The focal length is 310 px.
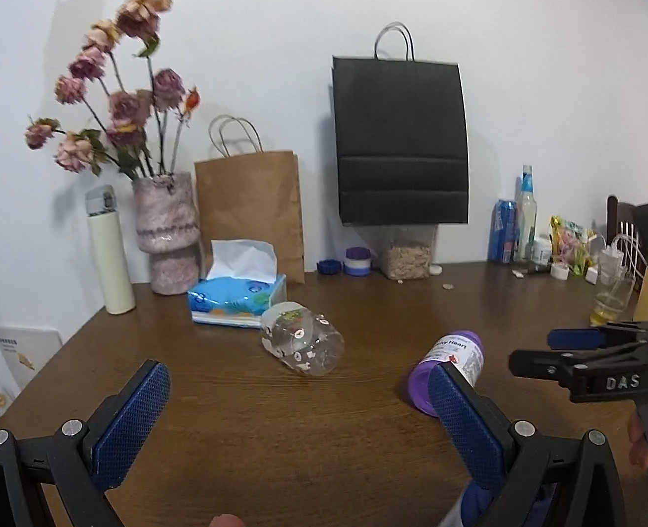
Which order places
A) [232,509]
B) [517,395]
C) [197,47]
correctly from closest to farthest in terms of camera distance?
[232,509] → [517,395] → [197,47]

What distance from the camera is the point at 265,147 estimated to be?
0.599 meters

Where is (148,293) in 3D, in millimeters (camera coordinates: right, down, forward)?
(-363, 61, 561)

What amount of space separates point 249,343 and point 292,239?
0.254 m

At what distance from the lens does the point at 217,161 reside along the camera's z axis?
21.83 inches

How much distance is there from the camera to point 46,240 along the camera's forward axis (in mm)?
569

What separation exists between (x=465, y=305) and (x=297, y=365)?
1.096ft

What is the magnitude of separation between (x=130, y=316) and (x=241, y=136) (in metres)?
0.419

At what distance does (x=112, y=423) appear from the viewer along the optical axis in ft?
0.196

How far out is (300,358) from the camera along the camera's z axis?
31.5 cm

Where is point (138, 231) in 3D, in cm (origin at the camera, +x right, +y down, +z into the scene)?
(-35.3, -6.5, 50.8)

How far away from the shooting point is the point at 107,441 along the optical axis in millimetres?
54

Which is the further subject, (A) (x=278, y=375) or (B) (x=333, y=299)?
(B) (x=333, y=299)

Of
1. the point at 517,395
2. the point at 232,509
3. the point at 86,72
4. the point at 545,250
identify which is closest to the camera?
the point at 232,509

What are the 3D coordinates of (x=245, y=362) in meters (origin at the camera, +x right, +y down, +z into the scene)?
(-0.096, 0.122, 0.356)

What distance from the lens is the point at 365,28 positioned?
536 mm

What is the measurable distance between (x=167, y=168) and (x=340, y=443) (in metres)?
0.604

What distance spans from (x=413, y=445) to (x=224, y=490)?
16.5 centimetres

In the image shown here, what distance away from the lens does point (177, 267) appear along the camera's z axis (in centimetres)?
54.8

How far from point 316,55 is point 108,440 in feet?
2.292

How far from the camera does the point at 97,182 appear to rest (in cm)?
55.9

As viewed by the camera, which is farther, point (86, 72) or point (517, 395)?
point (86, 72)

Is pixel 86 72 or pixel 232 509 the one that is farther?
pixel 86 72
